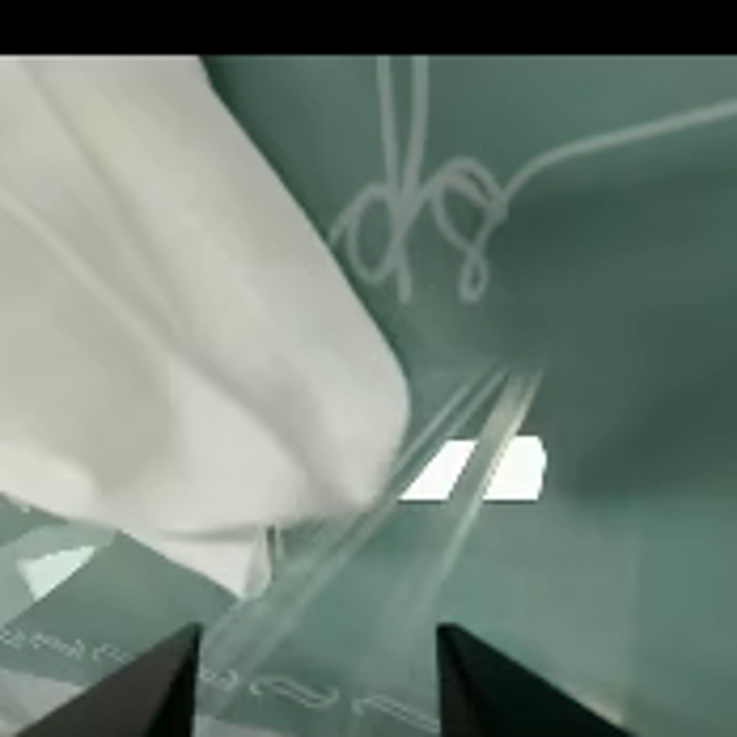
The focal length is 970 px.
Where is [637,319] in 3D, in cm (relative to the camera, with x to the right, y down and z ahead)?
(4.1, -0.7, 15.1)

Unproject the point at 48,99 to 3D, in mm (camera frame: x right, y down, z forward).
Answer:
(-58, -48, 178)

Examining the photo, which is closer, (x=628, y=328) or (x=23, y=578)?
(x=628, y=328)

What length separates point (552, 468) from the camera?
0.17 m

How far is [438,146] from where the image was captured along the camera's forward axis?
0.500 feet

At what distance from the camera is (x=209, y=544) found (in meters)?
0.23

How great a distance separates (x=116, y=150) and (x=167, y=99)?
0.02 metres

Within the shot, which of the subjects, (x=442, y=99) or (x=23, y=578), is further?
(x=23, y=578)

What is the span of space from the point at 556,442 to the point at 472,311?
0.03 meters

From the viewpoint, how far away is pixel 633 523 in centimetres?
17.3

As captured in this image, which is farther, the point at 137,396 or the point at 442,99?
the point at 137,396

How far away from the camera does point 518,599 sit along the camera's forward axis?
19.9 cm

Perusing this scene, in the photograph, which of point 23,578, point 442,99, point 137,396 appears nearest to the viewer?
point 442,99

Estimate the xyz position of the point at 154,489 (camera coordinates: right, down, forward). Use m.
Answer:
(-0.050, 0.028, 0.225)

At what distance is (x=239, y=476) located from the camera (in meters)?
0.21

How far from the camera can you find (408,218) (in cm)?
16.2

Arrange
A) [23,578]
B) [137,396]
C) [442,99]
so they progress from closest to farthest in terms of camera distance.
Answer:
[442,99]
[137,396]
[23,578]

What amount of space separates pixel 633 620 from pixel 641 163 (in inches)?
3.57

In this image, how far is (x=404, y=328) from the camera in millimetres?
176

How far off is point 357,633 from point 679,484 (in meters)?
0.10

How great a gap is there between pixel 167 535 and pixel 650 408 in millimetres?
126

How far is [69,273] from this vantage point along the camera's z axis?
0.20 meters
